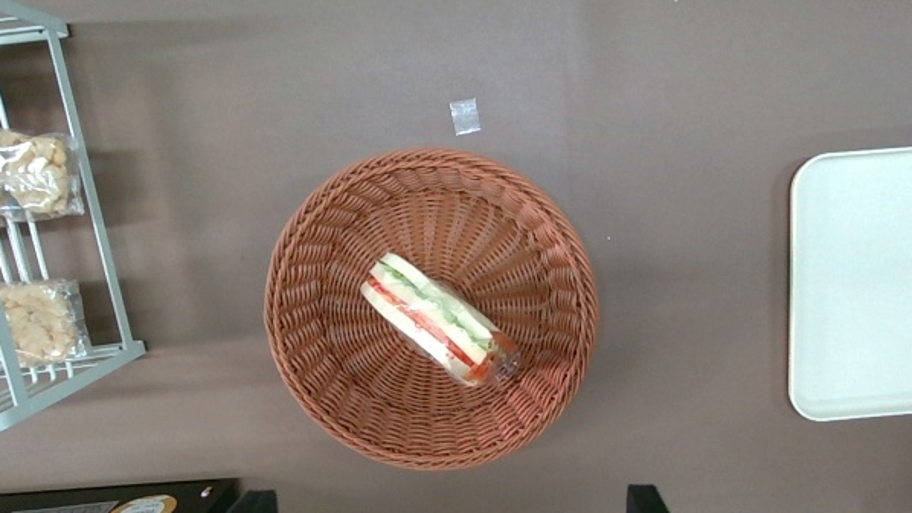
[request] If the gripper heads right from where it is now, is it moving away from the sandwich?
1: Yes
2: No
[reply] 1
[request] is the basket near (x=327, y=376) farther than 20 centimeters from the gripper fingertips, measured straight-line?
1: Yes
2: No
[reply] 1
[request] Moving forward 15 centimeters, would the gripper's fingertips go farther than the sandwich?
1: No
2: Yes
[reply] 1
